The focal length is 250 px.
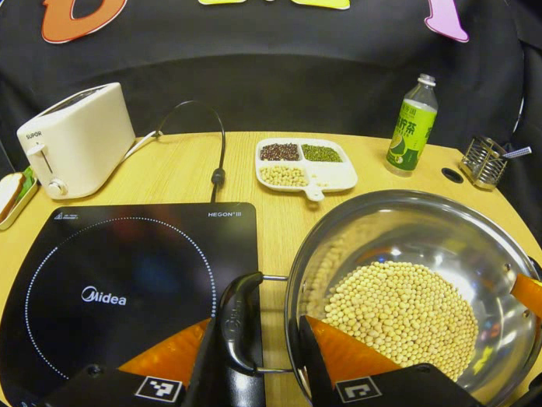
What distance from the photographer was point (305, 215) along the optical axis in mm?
295

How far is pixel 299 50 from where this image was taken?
45.4cm

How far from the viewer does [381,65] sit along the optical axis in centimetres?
45.6

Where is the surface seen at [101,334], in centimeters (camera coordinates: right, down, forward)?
(-13.2, 11.3, 13.3)

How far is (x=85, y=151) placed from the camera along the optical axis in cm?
28.2

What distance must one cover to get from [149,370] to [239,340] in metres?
0.056

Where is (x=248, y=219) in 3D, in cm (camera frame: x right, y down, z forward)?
(-2.3, 1.9, 25.1)

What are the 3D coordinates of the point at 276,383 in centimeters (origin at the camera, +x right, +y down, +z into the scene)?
(0.5, 15.0, 13.8)

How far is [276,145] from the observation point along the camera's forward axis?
0.409 meters

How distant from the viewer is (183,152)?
1.399 feet

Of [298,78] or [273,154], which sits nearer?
[273,154]

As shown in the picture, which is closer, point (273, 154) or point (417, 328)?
point (417, 328)

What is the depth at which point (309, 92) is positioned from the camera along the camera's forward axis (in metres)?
0.521

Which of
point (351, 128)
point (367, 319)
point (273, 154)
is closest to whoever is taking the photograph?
point (367, 319)

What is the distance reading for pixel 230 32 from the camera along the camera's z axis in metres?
0.417

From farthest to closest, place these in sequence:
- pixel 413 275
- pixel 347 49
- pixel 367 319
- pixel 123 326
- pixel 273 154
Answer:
pixel 347 49 → pixel 273 154 → pixel 413 275 → pixel 367 319 → pixel 123 326

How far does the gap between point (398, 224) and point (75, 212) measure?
14.26 inches

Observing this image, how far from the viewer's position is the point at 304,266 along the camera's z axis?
0.525 ft

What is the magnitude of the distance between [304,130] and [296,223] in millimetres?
385

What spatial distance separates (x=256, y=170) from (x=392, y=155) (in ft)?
0.752

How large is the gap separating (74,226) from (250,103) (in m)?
0.465

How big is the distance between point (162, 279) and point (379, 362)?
0.565 ft

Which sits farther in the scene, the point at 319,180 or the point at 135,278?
the point at 319,180
